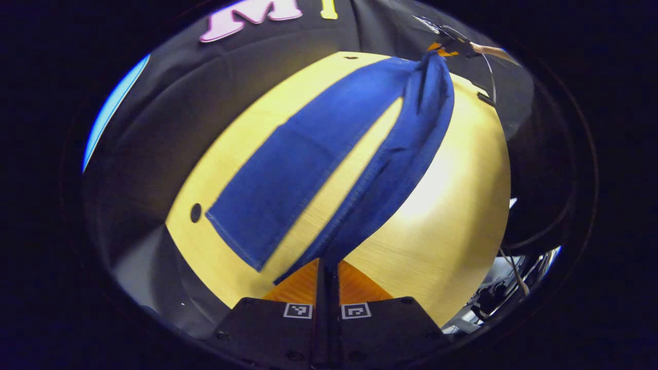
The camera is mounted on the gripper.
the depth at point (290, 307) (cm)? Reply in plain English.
5.6 centimetres.

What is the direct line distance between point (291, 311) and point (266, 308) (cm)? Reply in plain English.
It comes to 1.2 centimetres.

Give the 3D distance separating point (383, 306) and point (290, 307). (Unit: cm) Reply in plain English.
Estimated: 4.3 centimetres.

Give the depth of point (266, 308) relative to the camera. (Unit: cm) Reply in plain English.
About 5.3 centimetres.

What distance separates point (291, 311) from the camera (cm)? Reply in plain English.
5.3 centimetres or so.

